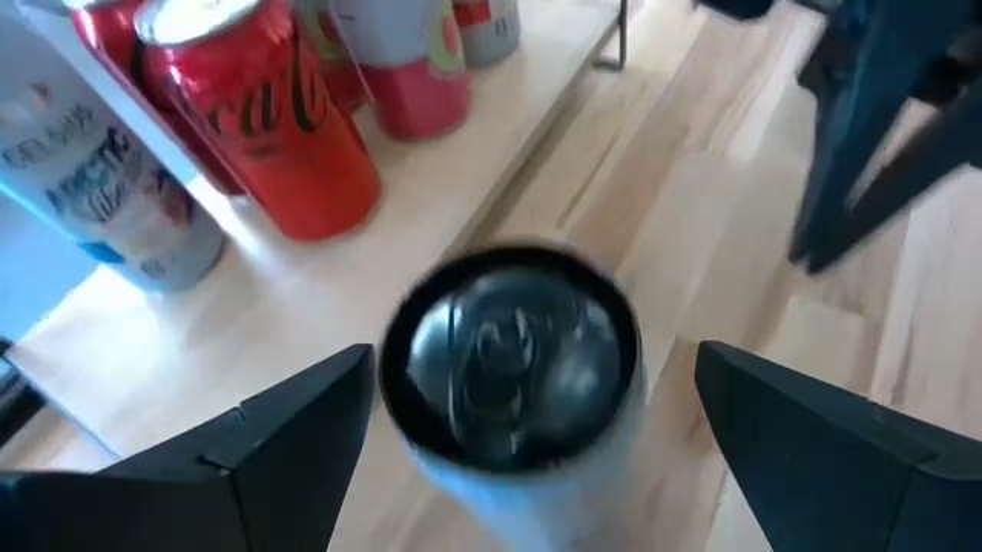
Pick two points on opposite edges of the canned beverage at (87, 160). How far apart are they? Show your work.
True size ~ 5.3 cm
Edge pixels: (36, 212), (123, 124)
Size in the image = sqrt((123 - 36)**2 + (212 - 124)**2) = 124 px
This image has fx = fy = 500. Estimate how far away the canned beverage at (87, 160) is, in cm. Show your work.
Distance = focal length * true size / size in the image = 500 * 5.3 / 124 = 21.4 cm
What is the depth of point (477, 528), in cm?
22.8
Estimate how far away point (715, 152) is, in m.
0.331
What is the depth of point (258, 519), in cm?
6.4
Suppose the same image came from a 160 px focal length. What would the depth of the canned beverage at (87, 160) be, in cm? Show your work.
Distance = focal length * true size / size in the image = 160 * 5.3 / 124 = 6.8 cm
